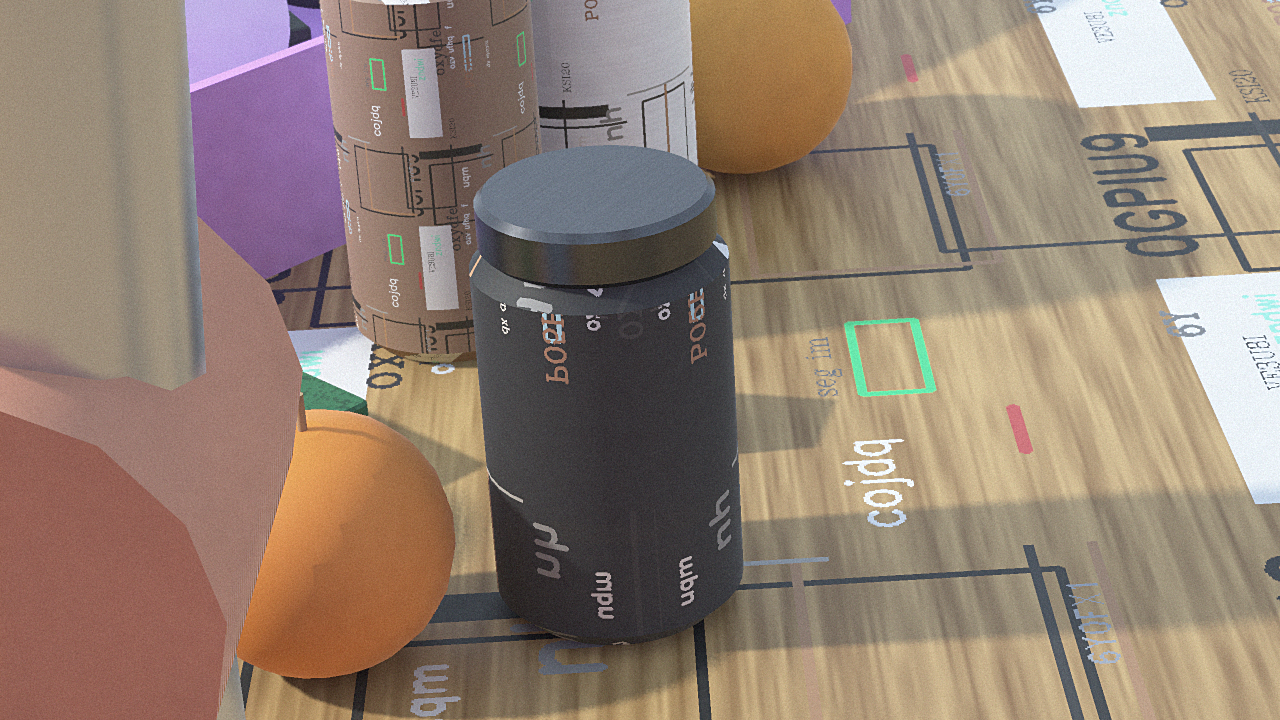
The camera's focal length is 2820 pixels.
Input: Is point [242, 639] set back farther from the camera than point [105, 581]?
A: No
B: Yes
Output: B
Input: Judging from the image, how far is the jar at [607, 392] from point [856, 49]?
A: 23 cm
B: 47 cm
Output: B
Input: Next, the distance between point [105, 581] and point [739, 369].
A: 120 cm
B: 69 cm
C: 39 cm
Output: C
Input: For this image, determine the depth of the jar at [607, 392].
A: 215 cm
B: 71 cm
C: 123 cm
Output: B
Input: Estimate how far from the lens point [545, 603] is.
A: 37 cm
B: 9 cm
C: 74 cm
D: 19 cm
Output: C
Input: What is the depth value of point [856, 49]?
A: 114 cm
B: 65 cm
C: 202 cm
Output: A
